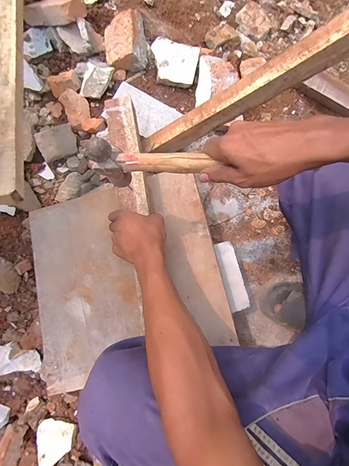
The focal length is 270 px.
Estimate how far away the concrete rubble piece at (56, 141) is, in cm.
70.8
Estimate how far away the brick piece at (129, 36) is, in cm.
72.1
